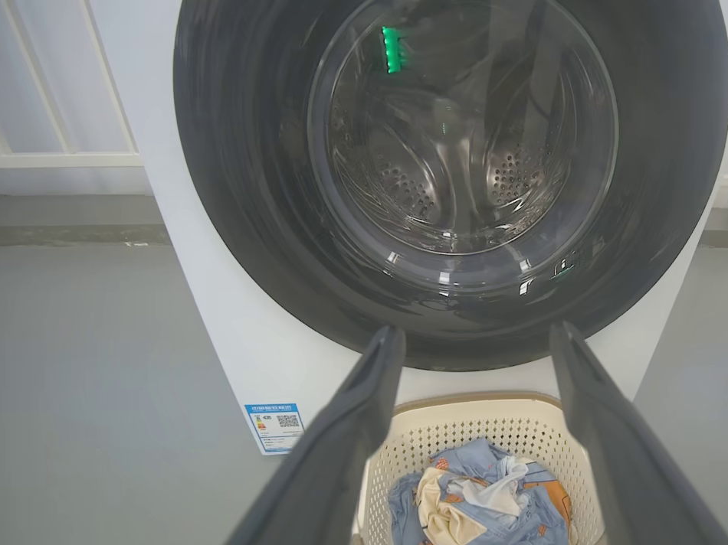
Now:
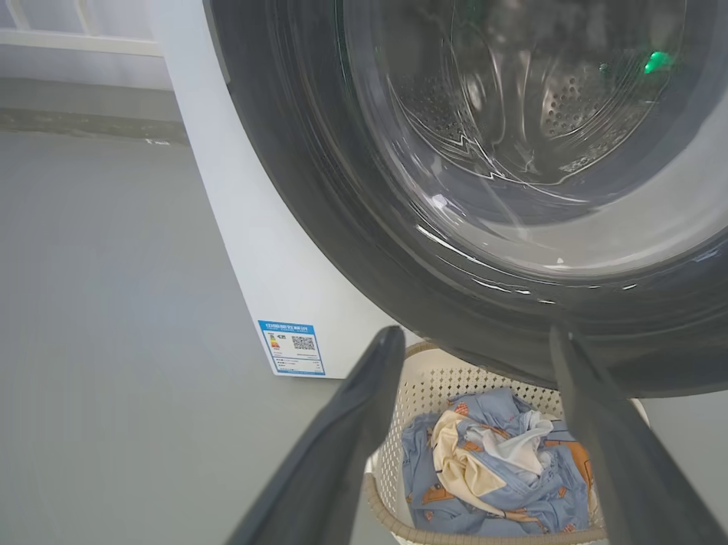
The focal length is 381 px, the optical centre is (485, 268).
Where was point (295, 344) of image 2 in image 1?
[280, 422]
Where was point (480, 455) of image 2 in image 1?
[461, 505]
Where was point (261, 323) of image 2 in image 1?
[247, 407]
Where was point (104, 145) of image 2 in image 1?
[84, 252]
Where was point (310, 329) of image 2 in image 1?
[294, 407]
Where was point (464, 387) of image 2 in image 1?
[442, 443]
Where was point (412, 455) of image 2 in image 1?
[400, 516]
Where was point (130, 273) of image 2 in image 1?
[116, 374]
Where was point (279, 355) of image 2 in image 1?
[266, 435]
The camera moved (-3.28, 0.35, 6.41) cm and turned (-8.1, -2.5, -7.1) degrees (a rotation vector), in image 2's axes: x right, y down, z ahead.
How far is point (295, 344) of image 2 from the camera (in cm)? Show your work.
Same point in image 1: (280, 422)
Lens distortion: small
Corrected for the turn = (280, 422) rotated by (8.1, 2.5, 7.1) degrees = (296, 336)
Parallax in y = 336 - 344 = -8 px, too small to triangulate
Depth by eye ≈ 47.7 cm
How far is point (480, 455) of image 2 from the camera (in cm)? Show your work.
Same point in image 1: (461, 505)
Lens distortion: small
Corrected for the turn = (461, 505) rotated by (8.1, 2.5, 7.1) degrees = (455, 432)
Parallax in x = 455 - 480 = -25 px
Pixels from centre = 455 - 485 = -30 px
Depth = (focal length · move right - pixels from centre · move ahead) / parallax = (381 · (-3.28) - (-30) · 6.41) / (-25) = (-1249.68 - (-192.3)) / (-25) = -1057.38 / (-25) = 42.3 cm
